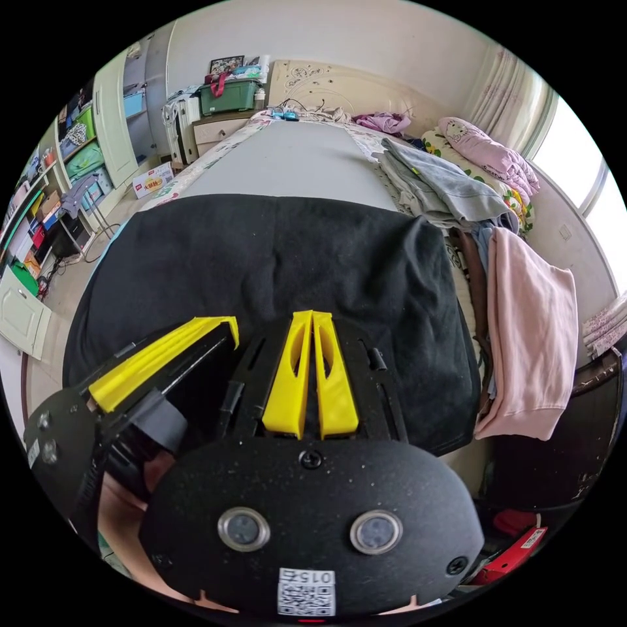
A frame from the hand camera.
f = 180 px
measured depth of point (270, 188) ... 34.6 cm.
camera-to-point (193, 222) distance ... 20.4 cm.
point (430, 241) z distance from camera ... 25.9 cm.
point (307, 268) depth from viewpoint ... 20.6 cm.
